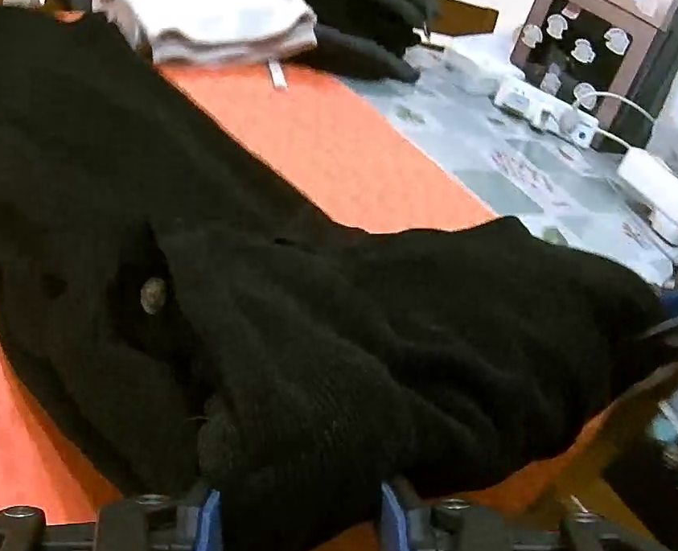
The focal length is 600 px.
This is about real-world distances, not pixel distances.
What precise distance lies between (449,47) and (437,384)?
0.989m

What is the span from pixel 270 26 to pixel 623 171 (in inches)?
22.12

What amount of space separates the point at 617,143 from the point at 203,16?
0.786m

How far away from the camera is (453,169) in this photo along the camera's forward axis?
2.359ft

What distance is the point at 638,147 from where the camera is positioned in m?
1.107

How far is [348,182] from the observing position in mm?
590

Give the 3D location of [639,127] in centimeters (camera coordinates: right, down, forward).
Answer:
(59.1, -30.0, 106.3)

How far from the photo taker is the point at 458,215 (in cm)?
61.4

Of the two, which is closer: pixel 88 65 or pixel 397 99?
pixel 88 65

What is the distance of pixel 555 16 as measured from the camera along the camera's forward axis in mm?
1065

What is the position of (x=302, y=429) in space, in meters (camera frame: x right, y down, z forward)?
(-0.008, 0.033, 0.127)

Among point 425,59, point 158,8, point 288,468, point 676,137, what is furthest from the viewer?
point 425,59

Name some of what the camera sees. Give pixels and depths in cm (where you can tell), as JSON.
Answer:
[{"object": "black knitted garment", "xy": [232, 286]}, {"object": "pink-brown box-shaped appliance", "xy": [594, 53], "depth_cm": 101.5}, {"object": "folded white cloth", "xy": [204, 13], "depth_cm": 72.4}, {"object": "small round button", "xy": [154, 290]}]

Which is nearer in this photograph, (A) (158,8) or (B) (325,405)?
(B) (325,405)

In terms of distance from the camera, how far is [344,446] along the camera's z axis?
0.129 meters

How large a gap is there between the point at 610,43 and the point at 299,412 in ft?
3.622

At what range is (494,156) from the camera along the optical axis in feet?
2.663

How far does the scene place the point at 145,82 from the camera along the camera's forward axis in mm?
573
